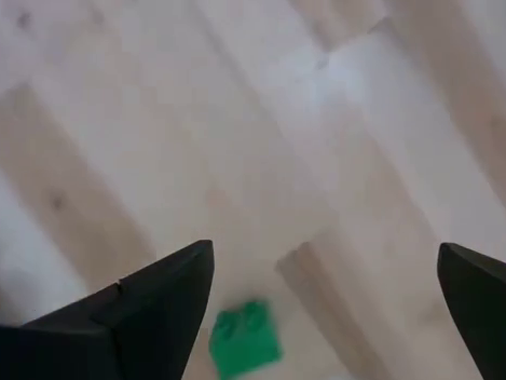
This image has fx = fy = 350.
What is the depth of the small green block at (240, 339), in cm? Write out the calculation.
Real span: about 3.5 cm
Opposite edges: (209, 353), (277, 324)
Span in the image = sqrt((277 - 209)^2 + (353 - 324)^2) = 74 px
Depth = focal length * real span / span in the image = 350 * 3.5 / 74 = 16.6 cm
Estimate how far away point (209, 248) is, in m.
0.103
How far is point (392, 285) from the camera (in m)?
0.206
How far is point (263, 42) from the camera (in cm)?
18.9
